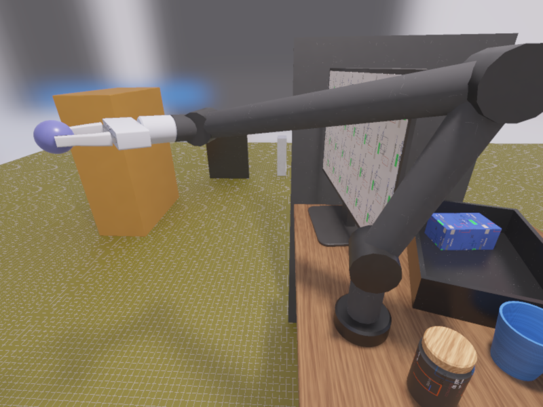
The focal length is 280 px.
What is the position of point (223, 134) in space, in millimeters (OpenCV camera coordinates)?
(-99, -142, 568)

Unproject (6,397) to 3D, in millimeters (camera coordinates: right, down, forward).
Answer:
(-1134, 829, 1179)

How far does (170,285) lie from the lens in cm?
177.5

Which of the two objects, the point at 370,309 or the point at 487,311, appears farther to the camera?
the point at 487,311

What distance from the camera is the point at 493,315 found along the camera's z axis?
0.476 meters

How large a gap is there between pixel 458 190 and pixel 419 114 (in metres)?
0.960

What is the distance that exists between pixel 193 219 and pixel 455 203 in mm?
2168

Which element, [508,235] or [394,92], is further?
[508,235]

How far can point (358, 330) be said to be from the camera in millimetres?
447

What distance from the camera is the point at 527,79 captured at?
0.859ft

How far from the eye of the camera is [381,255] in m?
0.381

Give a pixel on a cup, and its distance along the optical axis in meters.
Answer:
(516, 346), 0.388 meters

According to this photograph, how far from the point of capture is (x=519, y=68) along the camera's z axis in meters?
0.259

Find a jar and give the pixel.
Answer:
[441, 367]

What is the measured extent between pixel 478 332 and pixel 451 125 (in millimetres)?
387

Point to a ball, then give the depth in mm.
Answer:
(48, 134), 448 mm

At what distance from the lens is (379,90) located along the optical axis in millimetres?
353

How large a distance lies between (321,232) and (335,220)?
0.266ft

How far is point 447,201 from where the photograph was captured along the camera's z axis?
77.4 centimetres

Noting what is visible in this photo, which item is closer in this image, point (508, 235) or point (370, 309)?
point (370, 309)

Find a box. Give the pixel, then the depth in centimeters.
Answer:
(462, 231), 66.4 centimeters
